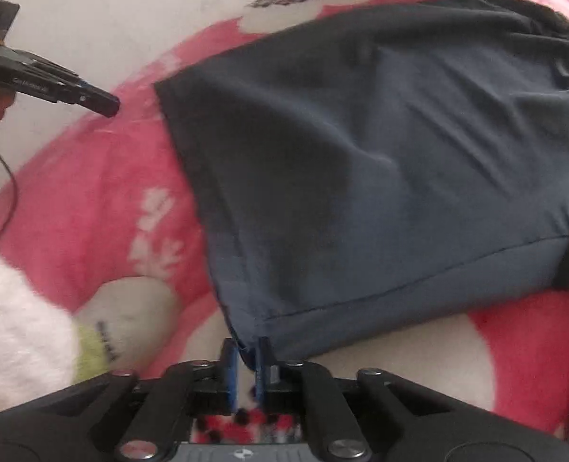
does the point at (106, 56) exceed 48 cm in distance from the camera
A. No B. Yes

B.

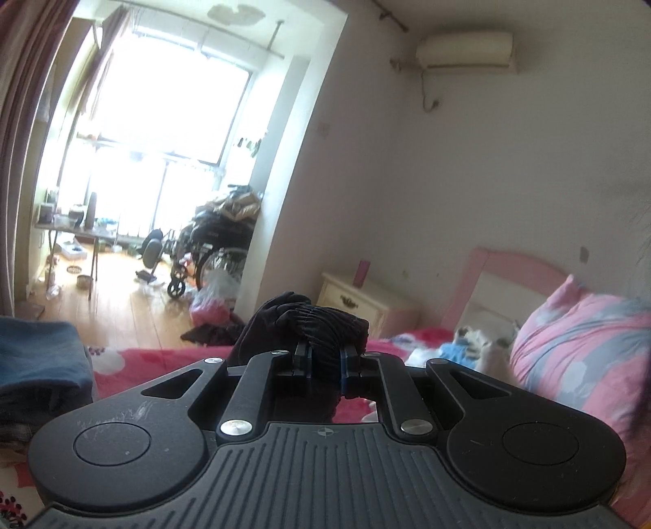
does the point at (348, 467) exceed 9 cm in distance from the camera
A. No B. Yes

A.

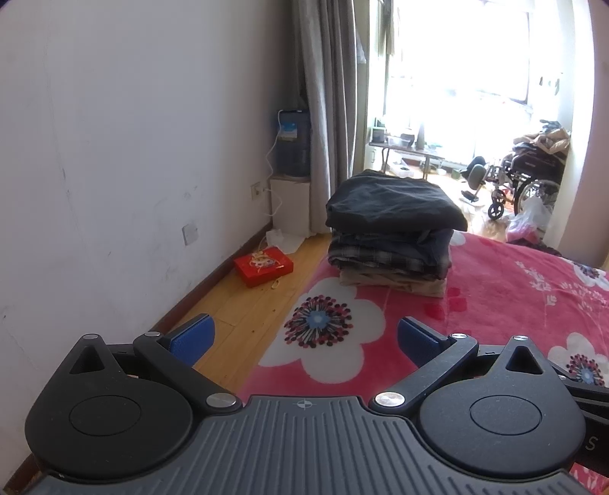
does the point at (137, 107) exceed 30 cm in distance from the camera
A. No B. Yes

B.

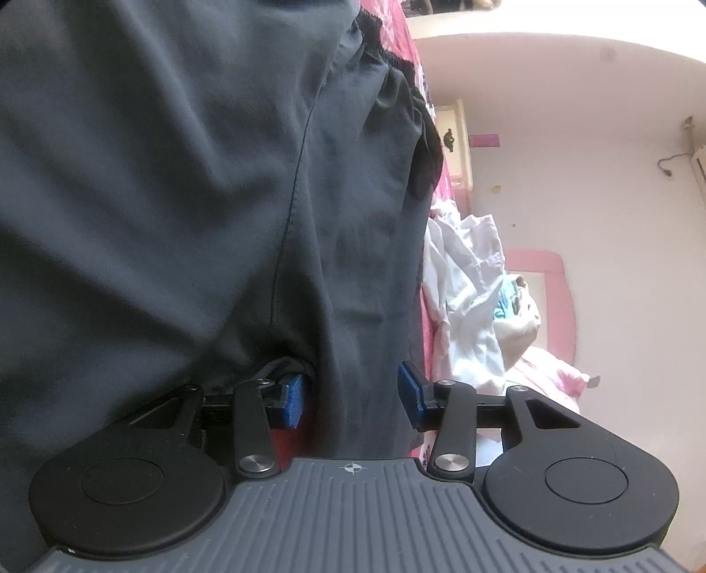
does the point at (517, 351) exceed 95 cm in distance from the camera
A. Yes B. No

B.

